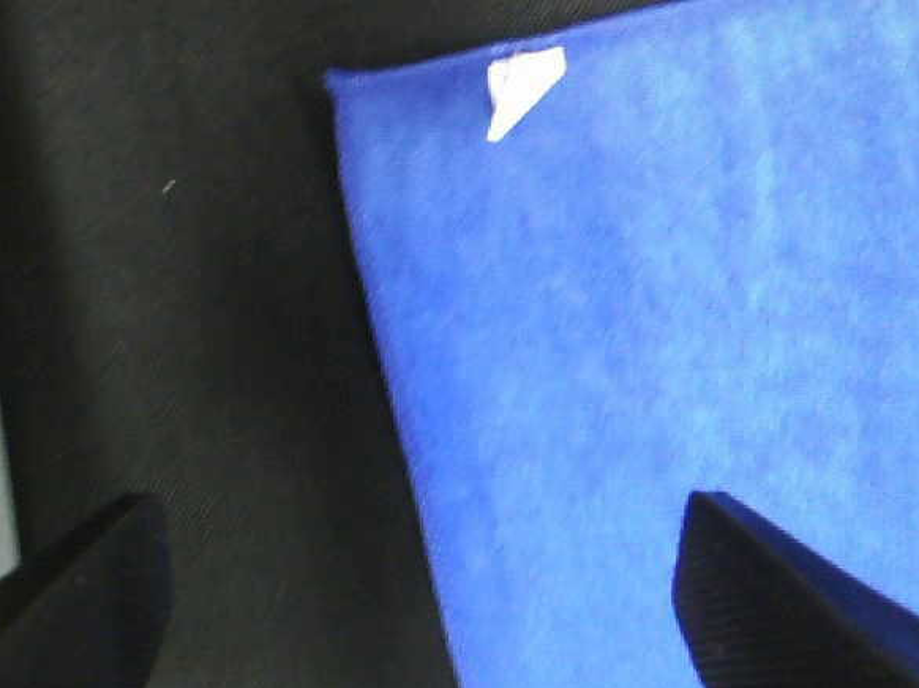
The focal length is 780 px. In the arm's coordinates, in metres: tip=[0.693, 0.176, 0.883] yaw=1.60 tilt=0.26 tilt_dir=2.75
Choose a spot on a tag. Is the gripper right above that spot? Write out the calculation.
Tag: at (521, 86)
Going straight down, the gripper lands at: (369, 380)
Error right in the picture ≈ 0.051 m
Error up in the picture ≈ 0.101 m
Picture right, in the arm's axes = (cos(yaw), sin(yaw)) = (cos(1.60), sin(1.60)) = (-0.029, 1.000)
Picture up, in the arm's axes = (-sin(yaw), cos(yaw)) = (-1.000, -0.029)
Move = error right × picture right + error up × picture up = 0.051 × (-0.029, 1.000) + 0.101 × (-1.000, -0.029) = (-0.102, 0.048) m
Target = tip + move = (0.693, 0.176) + (-0.102, 0.048) = (0.591, 0.224) m
Length of the move = √((-0.102)² + 0.048²) = 0.113 m
Lined up (within 0.02 m)? 0.113 ≥ 0.02, so no
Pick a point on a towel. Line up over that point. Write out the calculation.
Towel: at (648, 349)
Going straight down, the gripper lands at: (369, 380)
Error right in the picture ≈ 0.099 m
Error up in the picture ≈ 0.011 m
Picture right, in the arm's axes = (cos(yaw), sin(yaw)) = (cos(1.60), sin(1.60)) = (-0.029, 1.000)
Picture up, in the arm's axes = (-sin(yaw), cos(yaw)) = (-1.000, -0.029)
Move = error right × picture right + error up × picture up = 0.099 × (-0.029, 1.000) + 0.011 × (-1.000, -0.029) = (-0.014, 0.099) m
Target = tip + move = (0.693, 0.176) + (-0.014, 0.099) = (0.679, 0.275) m
Length of the move = √((-0.014)² + 0.099²) = 0.100 m
Lined up before the move (within 0.02 m)? 0.100 ≥ 0.02, so no
